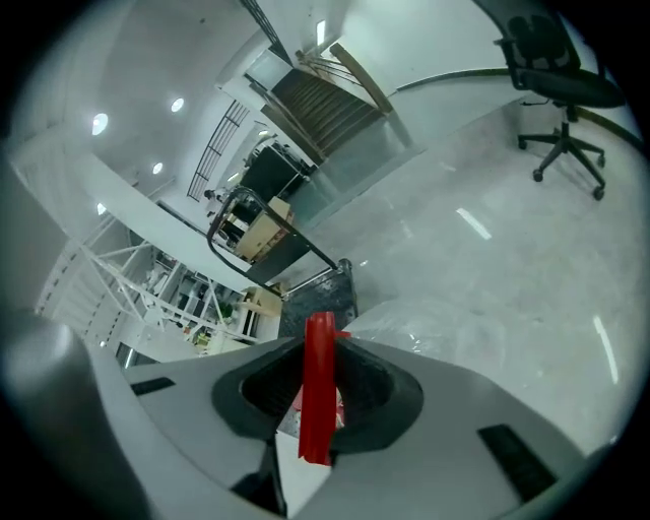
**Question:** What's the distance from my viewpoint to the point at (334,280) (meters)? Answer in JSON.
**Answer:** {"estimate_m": 0.863}

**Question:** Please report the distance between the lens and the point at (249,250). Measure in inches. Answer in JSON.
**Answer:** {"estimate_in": 62.0}

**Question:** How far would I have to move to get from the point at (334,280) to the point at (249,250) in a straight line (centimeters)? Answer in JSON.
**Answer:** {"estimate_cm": 114.2}

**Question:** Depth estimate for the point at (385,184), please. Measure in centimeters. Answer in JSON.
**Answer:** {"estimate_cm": 86.0}

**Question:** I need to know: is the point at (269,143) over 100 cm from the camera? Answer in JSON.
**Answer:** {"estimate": true}

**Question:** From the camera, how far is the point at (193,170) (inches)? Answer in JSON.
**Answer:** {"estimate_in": 207.4}

